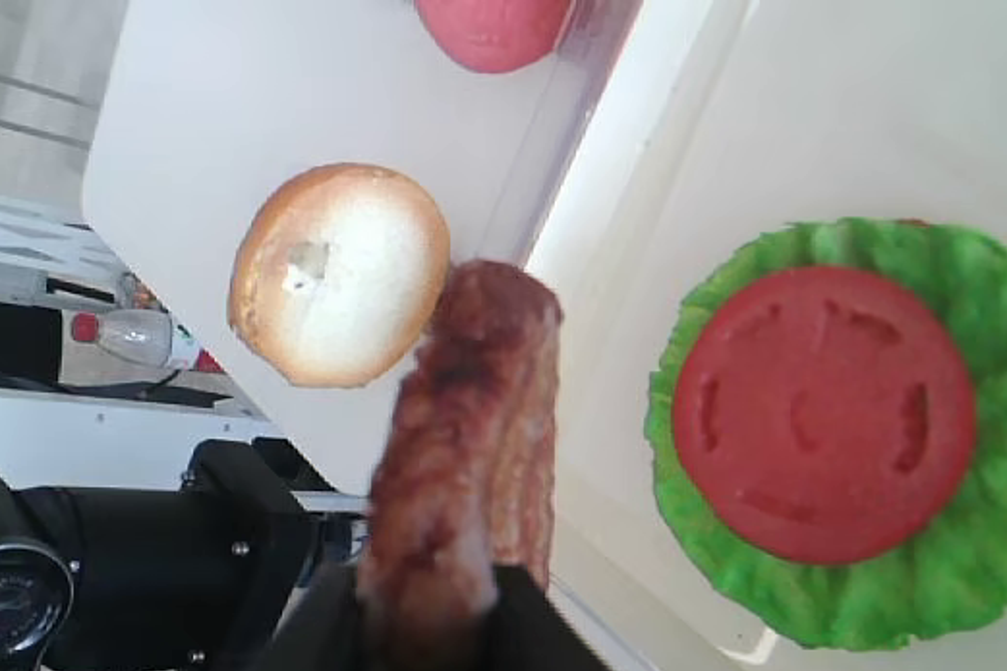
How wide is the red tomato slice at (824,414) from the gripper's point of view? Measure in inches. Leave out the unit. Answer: 3.3
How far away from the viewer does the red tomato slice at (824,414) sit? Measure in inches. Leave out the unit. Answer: 10.3
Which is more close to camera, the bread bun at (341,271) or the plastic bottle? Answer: bread bun
